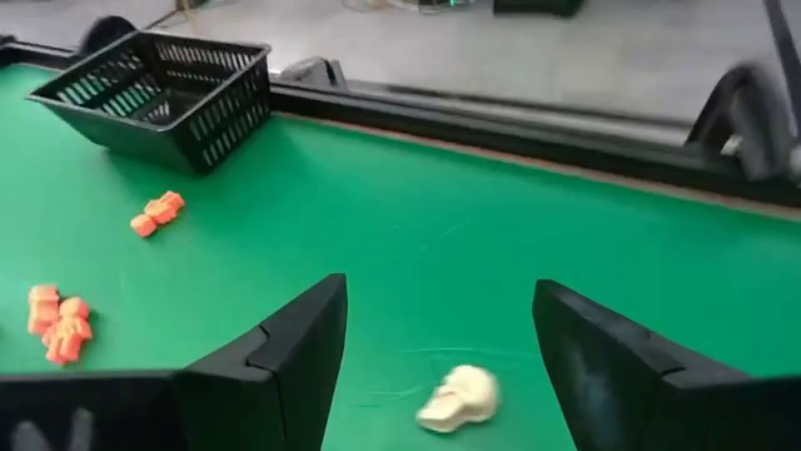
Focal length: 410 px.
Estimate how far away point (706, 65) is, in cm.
153.2
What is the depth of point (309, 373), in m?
0.075
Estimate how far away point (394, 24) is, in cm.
215.4
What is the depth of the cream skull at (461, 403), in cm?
15.8
